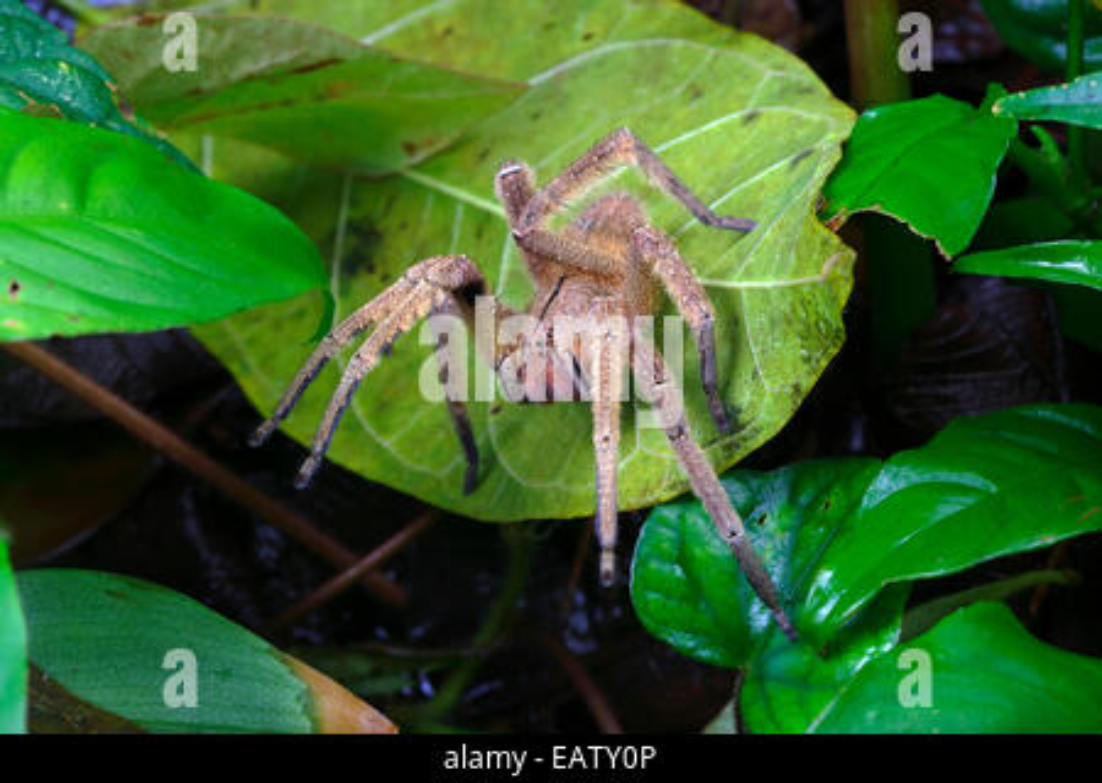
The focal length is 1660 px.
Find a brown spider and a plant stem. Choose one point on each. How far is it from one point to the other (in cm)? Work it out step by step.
Brown spider: at (566, 289), depth: about 31.9 cm
Plant stem: at (351, 573), depth: about 34.5 cm
Difference across the image: about 7.3 cm
Depth difference = 34.5 - 31.9 = 2.6 cm
Straight-line distance = sqrt(difference across the image^2 + depth difference^2) = sqrt(7.3^2 + 2.6^2) = 7.7 cm
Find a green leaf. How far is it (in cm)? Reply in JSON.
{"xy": [297, 89], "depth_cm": 32.7}
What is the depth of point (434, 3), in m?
0.352
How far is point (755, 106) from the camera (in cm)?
31.2
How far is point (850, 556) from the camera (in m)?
0.265
